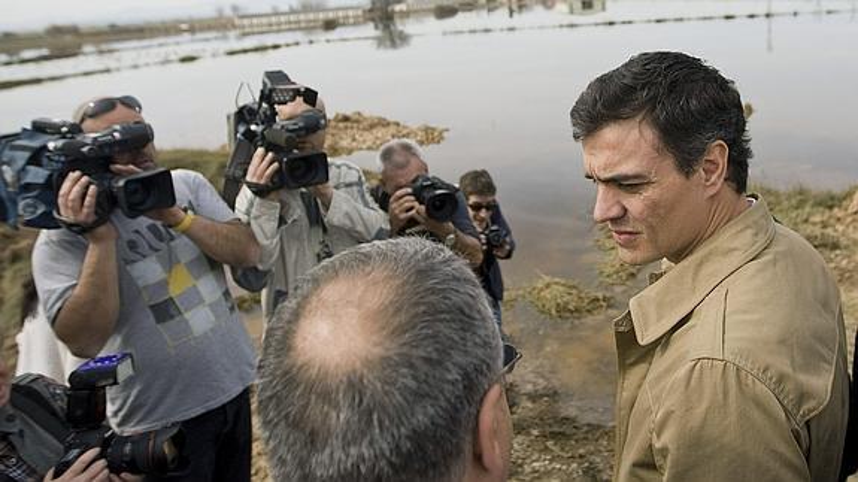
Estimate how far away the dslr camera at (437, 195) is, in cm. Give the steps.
Endpoints: (411, 194), (458, 194)
Actual size ≈ 19.7 cm
Size in the image = 458 − 411 = 47 px
Focal length ≈ 650 px
Depth = focal length × actual size ÷ size in the image = 650 × 19.7 ÷ 47 = 272.4 cm
